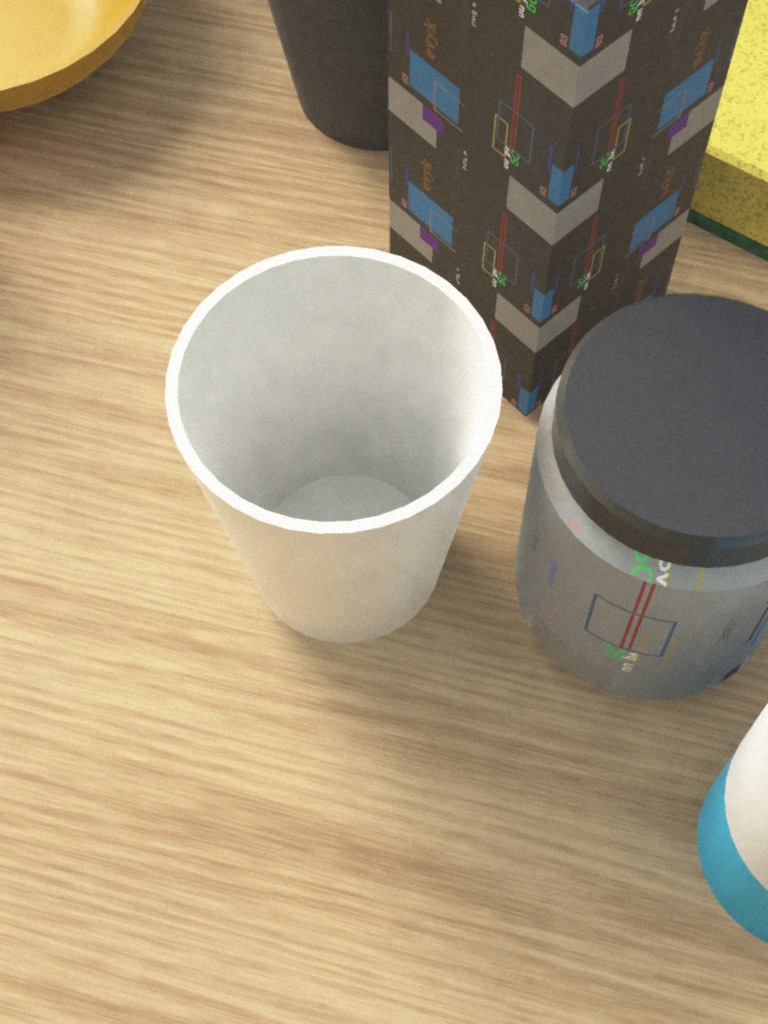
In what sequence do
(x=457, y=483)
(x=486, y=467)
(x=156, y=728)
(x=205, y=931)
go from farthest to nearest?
(x=486, y=467) → (x=156, y=728) → (x=205, y=931) → (x=457, y=483)

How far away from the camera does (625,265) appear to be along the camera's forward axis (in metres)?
0.448

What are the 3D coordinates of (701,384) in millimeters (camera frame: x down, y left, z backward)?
(-32, -79, -362)

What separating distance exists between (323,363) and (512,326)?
2.53 inches

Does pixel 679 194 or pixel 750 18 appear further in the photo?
pixel 750 18

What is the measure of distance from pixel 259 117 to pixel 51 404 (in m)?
0.140

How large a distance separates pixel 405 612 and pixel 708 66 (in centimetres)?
17.6

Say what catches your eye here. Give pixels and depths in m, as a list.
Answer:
- cup [336,429]: 0.446 m

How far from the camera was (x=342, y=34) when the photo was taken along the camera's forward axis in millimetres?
469

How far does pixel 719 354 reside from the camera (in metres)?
0.365

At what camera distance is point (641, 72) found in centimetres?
36.2

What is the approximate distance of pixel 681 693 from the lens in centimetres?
42.6

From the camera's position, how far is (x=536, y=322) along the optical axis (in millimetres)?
432

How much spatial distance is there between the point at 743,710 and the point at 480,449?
136 millimetres

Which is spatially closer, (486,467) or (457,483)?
(457,483)

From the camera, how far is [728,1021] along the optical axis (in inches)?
15.49

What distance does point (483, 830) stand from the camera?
41.8cm

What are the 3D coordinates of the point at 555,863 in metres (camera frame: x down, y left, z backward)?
(0.100, -0.049, -0.413)
